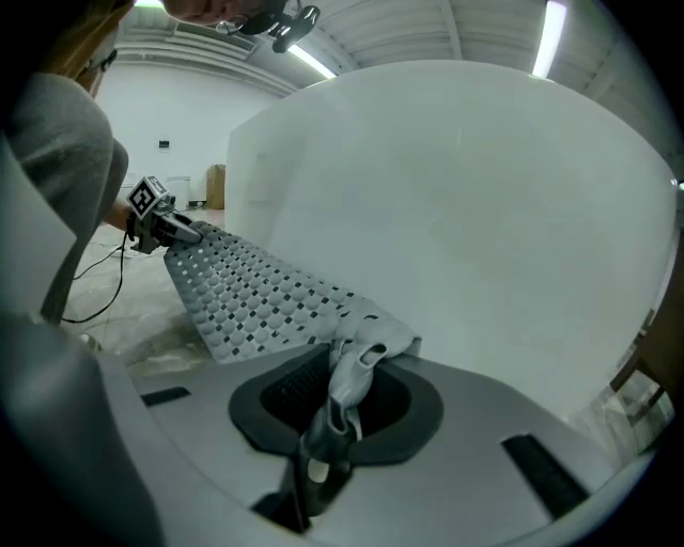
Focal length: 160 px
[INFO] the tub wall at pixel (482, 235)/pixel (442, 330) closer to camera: The tub wall at pixel (482, 235).
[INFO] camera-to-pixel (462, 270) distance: 20.5 cm.
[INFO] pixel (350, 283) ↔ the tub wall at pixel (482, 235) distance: 24.9 cm.
